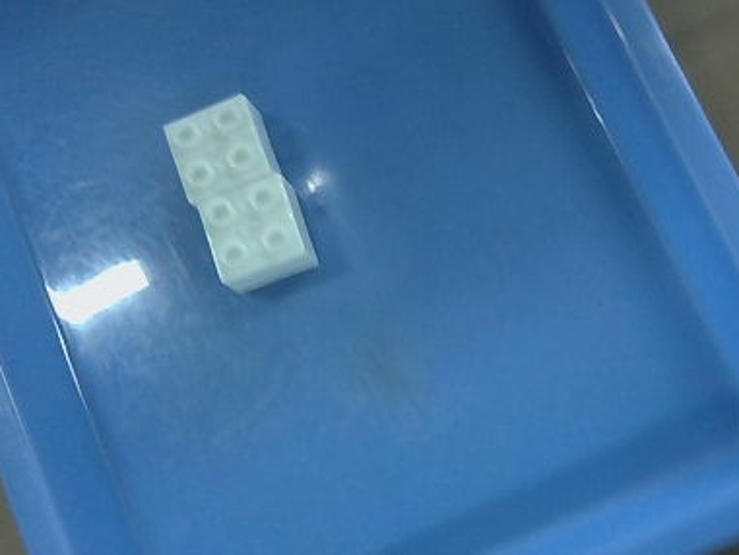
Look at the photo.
**Question:** Now find how far the surface at (x=272, y=119) is from the surface at (x=117, y=162).
(A) 6 centimetres
(B) 4 centimetres
**Answer:** A

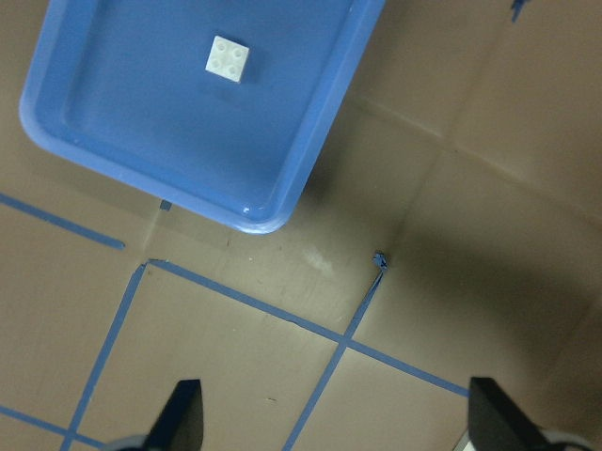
**Question:** Now find how far the surface at (x=43, y=206) is from the surface at (x=206, y=430).
(A) 139 centimetres
(B) 31 centimetres
(C) 66 centimetres
**Answer:** B

